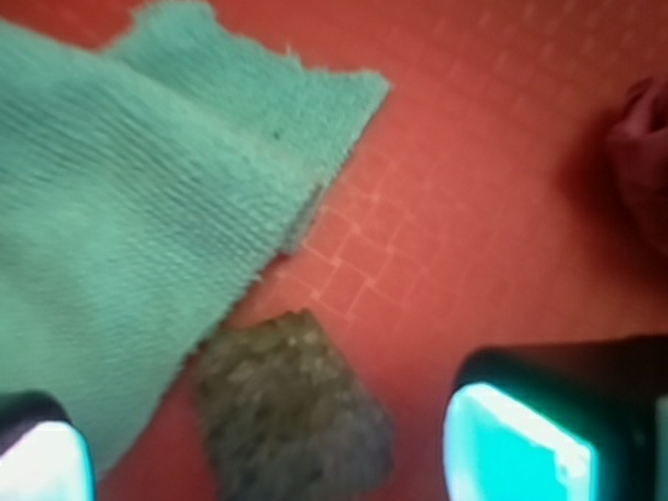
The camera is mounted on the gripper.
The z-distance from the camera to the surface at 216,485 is 12.6cm.
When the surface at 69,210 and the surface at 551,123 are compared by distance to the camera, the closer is the surface at 69,210.
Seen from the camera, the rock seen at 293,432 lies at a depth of 12.9cm.
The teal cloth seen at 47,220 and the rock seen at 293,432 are 8.8cm apart.
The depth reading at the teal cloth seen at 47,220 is 12.3cm.
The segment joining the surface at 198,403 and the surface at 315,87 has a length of 9.5cm.
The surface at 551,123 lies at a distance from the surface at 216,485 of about 14.0cm.
